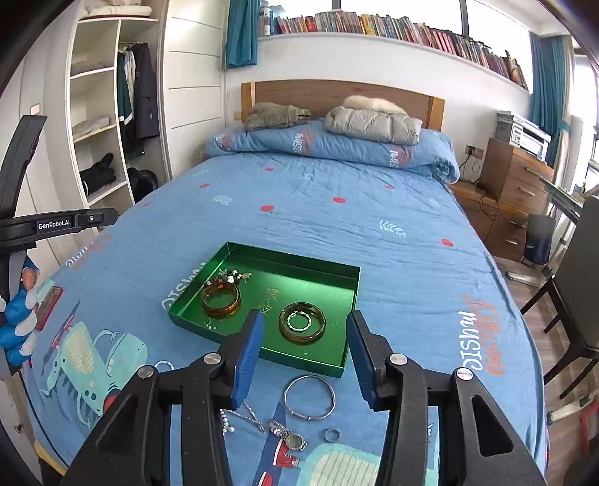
Question: What's the additional depth of the green tray at (299, 278) compared with the watch at (288, 435)?
Answer: Approximately 23 centimetres.

Question: I'm wondering how far the watch at (288, 435) is from the green tray at (299, 278).
Answer: Approximately 30 centimetres.

Question: The point at (162, 107) and the point at (195, 157): which one is nearer to the camera?
Answer: The point at (162, 107).

Question: 80 centimetres: is the point at (257, 150) farther than that from the camera? Yes or no?
Answer: Yes.

Question: What's the depth to the point at (319, 185)?
Answer: Approximately 88 centimetres.

Question: The point at (270, 221) or the point at (353, 93), farther from camera?
Answer: The point at (353, 93).

Question: Please tell me the depth of the point at (495, 198) as seen from the camera.
Answer: Approximately 119 centimetres.

